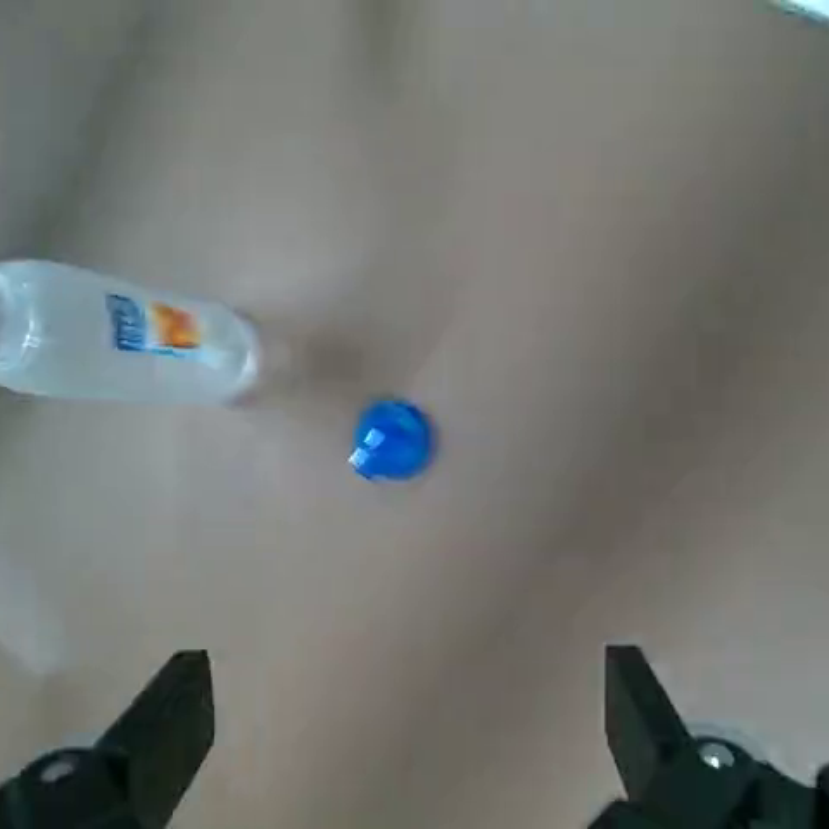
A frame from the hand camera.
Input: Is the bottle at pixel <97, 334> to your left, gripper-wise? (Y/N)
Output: Y
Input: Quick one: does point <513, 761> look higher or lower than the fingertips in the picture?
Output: lower
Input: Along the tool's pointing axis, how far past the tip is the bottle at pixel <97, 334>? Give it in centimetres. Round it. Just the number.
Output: 30
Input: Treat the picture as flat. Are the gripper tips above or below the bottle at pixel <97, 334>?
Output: below
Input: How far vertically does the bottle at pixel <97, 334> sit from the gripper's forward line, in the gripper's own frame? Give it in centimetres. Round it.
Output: 8 up
